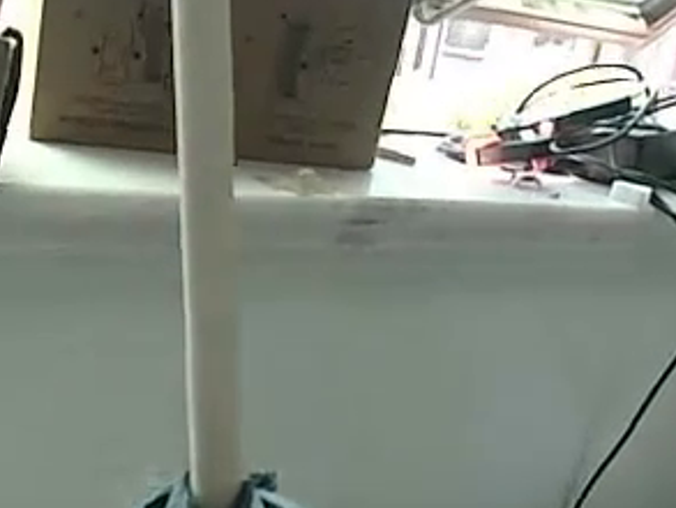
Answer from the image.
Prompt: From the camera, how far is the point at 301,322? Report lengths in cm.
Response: Estimated at 50.7 centimeters.

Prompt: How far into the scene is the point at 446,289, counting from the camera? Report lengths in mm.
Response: 558 millimeters, roughly.

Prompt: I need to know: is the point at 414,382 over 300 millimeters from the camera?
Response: yes

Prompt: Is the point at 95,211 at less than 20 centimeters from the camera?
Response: no

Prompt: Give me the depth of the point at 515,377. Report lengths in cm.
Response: Looks like 62.5 centimeters.

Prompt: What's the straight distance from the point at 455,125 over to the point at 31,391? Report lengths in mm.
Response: Estimated: 357 millimeters.

